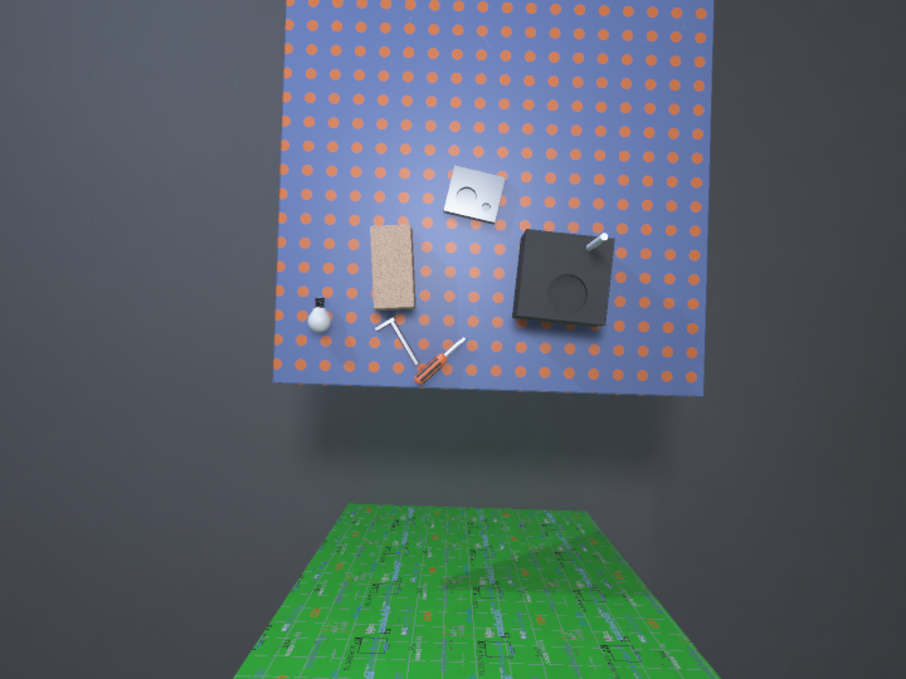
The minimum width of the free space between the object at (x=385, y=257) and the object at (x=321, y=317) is 6 cm.
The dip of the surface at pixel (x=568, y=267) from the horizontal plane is 1 degree.
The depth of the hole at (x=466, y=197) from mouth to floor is 1 cm.
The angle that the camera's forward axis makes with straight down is 1 degree.
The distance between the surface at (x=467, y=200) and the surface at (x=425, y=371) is 24 cm.
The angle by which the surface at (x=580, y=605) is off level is 90 degrees.
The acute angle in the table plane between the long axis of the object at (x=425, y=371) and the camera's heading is 47 degrees.
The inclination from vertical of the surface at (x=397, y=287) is 90 degrees.
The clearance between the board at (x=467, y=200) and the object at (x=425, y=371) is 16 cm.
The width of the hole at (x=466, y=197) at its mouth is 3 cm.
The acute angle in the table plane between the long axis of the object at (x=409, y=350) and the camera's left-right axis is 59 degrees.
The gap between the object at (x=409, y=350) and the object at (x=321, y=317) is 6 cm.
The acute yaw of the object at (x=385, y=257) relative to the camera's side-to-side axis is 87 degrees.
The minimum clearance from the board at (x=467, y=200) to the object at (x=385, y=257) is 5 cm.
